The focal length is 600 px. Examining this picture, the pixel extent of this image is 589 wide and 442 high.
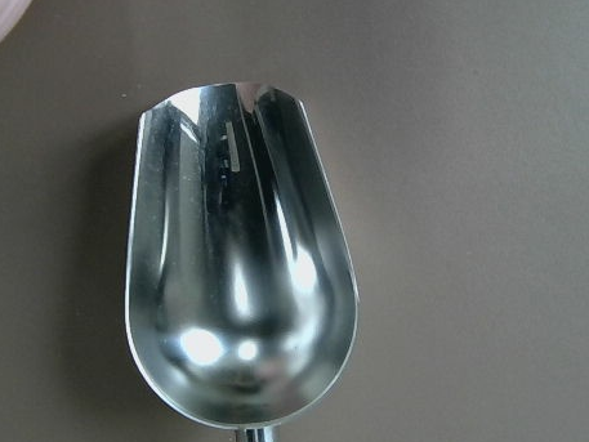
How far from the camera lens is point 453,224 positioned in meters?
0.29

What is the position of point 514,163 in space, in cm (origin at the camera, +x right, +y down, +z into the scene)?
(10.3, -2.7, 28.6)

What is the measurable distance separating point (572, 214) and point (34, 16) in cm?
26.8

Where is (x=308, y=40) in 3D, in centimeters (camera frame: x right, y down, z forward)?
(0.6, -8.2, 27.4)

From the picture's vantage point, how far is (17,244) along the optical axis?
0.28 m

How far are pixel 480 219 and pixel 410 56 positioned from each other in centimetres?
8.4

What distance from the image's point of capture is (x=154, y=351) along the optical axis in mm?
254

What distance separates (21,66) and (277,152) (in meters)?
0.13

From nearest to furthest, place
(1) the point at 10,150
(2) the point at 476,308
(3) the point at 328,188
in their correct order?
(3) the point at 328,188 → (1) the point at 10,150 → (2) the point at 476,308

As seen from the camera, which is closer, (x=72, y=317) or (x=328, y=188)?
(x=328, y=188)

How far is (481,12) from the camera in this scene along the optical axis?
276mm

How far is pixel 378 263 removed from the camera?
292 millimetres

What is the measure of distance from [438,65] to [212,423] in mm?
188

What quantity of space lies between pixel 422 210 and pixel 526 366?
96 mm

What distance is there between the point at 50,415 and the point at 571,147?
0.29 meters

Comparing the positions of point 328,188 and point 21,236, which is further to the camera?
point 21,236

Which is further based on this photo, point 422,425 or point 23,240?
point 422,425

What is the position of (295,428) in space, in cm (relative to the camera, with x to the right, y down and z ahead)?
(0.1, 10.6, 30.3)

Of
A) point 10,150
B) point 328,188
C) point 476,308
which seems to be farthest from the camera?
point 476,308

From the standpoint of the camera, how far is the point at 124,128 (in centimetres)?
27.7

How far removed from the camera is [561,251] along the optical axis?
294 mm

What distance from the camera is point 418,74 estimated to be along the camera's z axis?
27.9 cm

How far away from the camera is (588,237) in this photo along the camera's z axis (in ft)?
0.96
